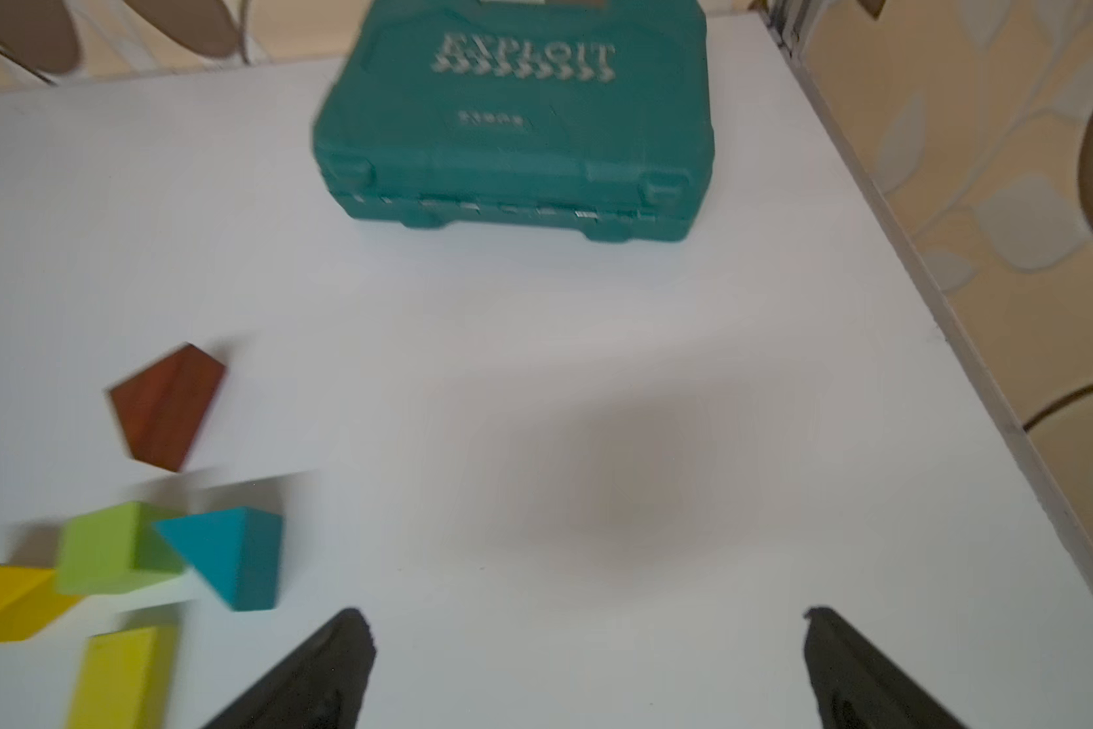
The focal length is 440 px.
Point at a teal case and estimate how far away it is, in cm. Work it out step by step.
Position in the image: (515, 113)
Opposite edges: (316, 120), (709, 120)
Span in pixels = 709 − 316 = 393 px
Real span ≈ 24.8 cm
Depth = focal length × real span ÷ span in pixels = 440 × 24.8 ÷ 393 = 27.8 cm
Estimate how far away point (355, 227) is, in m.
0.311
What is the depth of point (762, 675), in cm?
20.7
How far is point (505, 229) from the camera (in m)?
0.311
